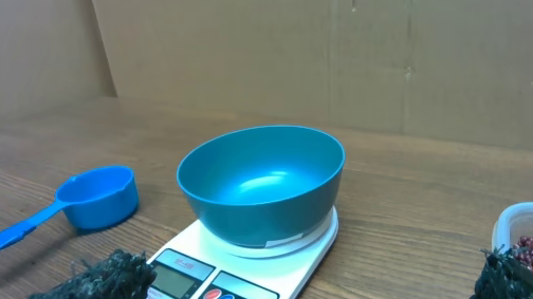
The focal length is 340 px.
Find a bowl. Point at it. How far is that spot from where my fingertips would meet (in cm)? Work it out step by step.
Where the fingertips would meet: at (314, 271), depth ≈ 9.5 cm
Bowl: at (258, 176), depth ≈ 42.1 cm
Ahead = object depth - fingertip depth = 42.1 - 9.5 = 32.6 cm
Right of the fingertips ≈ -6.9 cm
Down from the fingertips ≈ 0.4 cm
Total distance = √(ahead² + right² + down²) = √(32.6² + (-6.9)² + 0.4²) = 33.3 cm
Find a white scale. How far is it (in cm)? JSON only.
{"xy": [225, 288], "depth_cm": 30.2}
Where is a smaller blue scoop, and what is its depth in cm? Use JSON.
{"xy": [110, 203], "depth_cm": 40.8}
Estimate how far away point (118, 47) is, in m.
0.891
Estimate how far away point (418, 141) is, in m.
0.607
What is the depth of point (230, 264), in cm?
32.5
